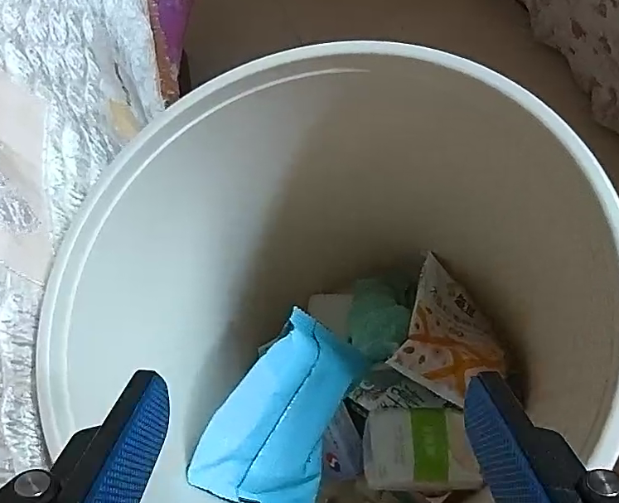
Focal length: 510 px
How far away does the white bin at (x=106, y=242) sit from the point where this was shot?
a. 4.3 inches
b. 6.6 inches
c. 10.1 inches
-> c
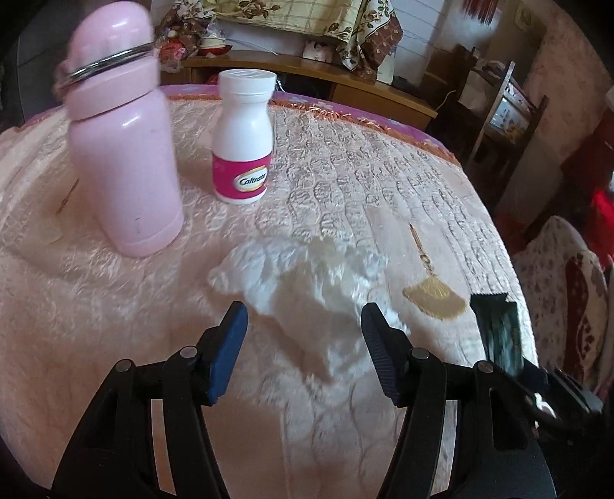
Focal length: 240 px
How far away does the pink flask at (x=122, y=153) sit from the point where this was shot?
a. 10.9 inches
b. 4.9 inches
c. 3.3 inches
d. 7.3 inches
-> c
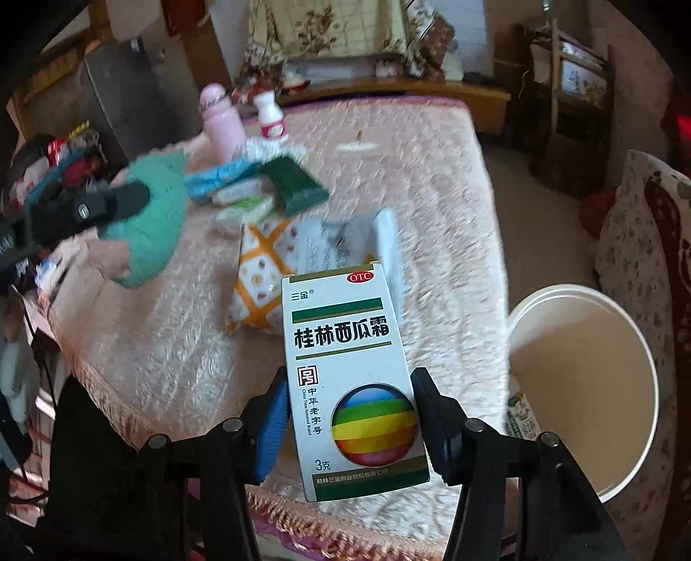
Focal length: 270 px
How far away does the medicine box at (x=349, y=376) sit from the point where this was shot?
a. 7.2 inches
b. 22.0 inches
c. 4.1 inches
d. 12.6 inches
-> c
